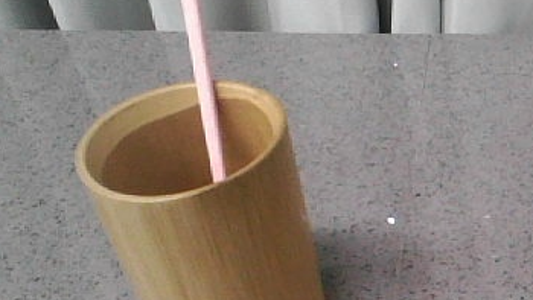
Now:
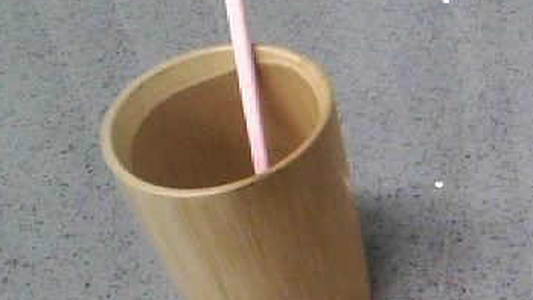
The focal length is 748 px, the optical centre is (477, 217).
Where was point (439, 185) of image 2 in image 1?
[391, 220]
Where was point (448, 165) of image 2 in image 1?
[399, 202]
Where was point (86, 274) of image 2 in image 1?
out of view
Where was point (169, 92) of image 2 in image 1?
[137, 123]
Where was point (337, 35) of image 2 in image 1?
[295, 97]
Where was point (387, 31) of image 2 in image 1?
[341, 91]
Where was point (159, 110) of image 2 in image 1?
[128, 139]
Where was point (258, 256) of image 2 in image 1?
[218, 261]
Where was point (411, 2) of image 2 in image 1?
[364, 66]
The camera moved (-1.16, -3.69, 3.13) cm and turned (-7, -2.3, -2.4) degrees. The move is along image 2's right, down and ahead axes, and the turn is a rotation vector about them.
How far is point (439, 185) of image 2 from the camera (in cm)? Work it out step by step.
Match in image 1: (391, 220)
Lens distortion: small
With the camera's turn undone = (391, 220) rotated by (7, 2.3, 2.4) degrees = (423, 125)
Disparity in y = 125 - 185 = -60 px
Pixels from centre = 125 - 217 = -92 px
Depth = (focal length * move down - pixels from centre * move ahead) / disparity = (748 * (-3.69) - (-92) * 3.13) / (-60) = (-2760.12 - (-287.96)) / (-60) = -2472.16 / (-60) = 41.2 cm
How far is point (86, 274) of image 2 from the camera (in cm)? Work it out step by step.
Match in image 1: out of view, so can't triangulate
Estimated depth: about 38.0 cm
